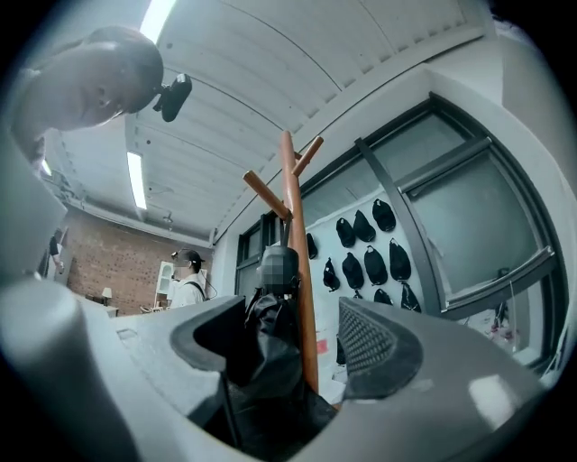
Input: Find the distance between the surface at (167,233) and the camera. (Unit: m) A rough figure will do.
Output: 2.46 metres.
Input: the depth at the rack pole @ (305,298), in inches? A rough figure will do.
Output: It's about 6 inches away.
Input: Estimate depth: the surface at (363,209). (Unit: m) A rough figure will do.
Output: It's roughly 1.03 metres from the lens.
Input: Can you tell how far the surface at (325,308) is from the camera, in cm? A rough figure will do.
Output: I'd estimate 104 centimetres.
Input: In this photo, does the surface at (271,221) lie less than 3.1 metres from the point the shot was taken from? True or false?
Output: true
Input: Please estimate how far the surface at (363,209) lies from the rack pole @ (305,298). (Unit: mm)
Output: It's about 1086 millimetres.
